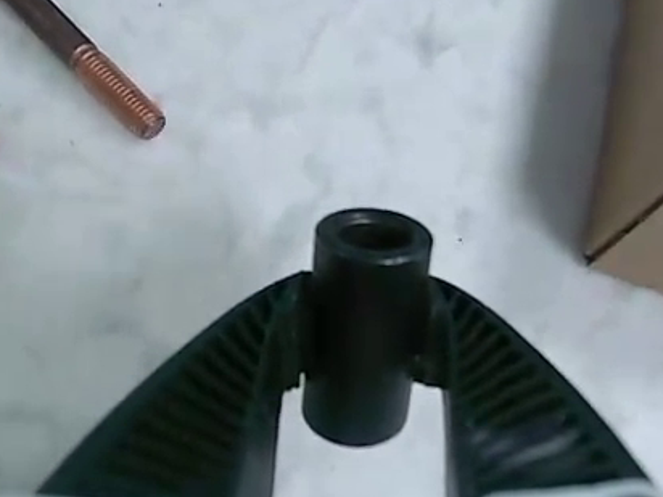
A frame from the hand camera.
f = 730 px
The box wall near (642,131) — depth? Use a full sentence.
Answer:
Relative to the camera, the box wall near (642,131) sits at a depth of 183 mm.
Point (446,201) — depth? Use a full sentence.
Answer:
Relative to the camera, point (446,201) sits at a depth of 201 mm.
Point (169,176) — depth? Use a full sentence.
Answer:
Relative to the camera, point (169,176) sits at a depth of 199 mm.
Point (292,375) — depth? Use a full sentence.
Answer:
Relative to the camera, point (292,375) sits at a depth of 121 mm.
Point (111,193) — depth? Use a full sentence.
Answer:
Relative to the camera, point (111,193) sits at a depth of 196 mm.
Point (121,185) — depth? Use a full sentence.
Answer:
Relative to the camera, point (121,185) sits at a depth of 197 mm.
